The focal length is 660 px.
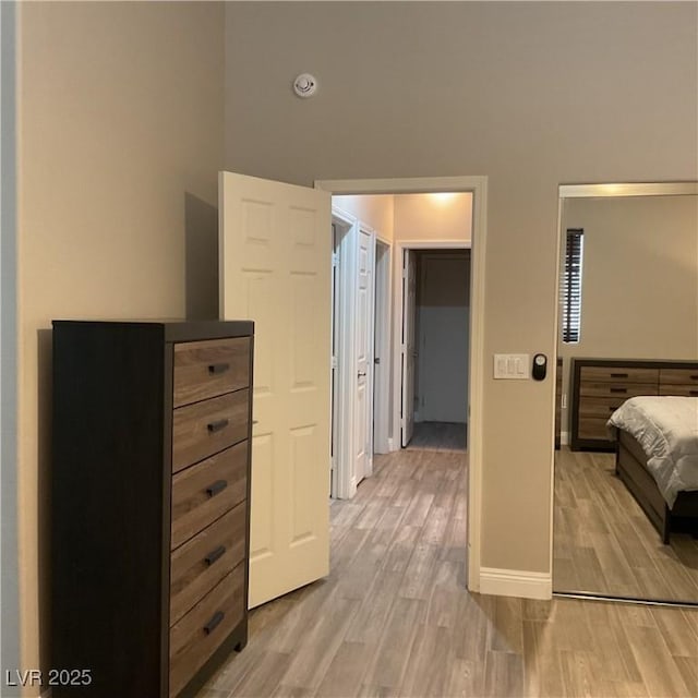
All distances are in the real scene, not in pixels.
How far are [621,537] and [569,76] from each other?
89.2 inches

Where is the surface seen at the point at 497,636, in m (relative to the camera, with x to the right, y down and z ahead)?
(0.64, 1.23, 2.81)

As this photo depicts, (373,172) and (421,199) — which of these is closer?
(373,172)

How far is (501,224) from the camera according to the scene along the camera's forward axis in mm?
3168

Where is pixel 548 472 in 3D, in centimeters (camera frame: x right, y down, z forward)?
(97, 60, 321)

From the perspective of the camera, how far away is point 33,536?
7.01 feet

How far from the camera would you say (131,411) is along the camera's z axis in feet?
6.62

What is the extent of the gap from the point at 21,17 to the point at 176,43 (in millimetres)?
1070

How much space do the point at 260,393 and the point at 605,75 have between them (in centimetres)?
218

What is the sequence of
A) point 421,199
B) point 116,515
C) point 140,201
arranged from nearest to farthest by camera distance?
point 116,515
point 140,201
point 421,199

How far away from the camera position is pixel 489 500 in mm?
3264

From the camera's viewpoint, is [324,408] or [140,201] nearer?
[140,201]

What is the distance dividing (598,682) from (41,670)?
1984 millimetres

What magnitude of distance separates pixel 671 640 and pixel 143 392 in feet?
7.90

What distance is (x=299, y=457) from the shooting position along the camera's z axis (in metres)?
3.23

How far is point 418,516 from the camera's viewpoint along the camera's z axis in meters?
4.48

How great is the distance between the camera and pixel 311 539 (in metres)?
3.30

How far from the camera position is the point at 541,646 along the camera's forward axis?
273 centimetres

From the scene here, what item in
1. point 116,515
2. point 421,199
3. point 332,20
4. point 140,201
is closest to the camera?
point 116,515

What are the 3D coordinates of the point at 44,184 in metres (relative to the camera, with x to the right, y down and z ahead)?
(-0.98, -0.53, 2.12)

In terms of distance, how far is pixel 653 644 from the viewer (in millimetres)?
2756

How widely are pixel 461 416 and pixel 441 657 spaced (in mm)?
5565
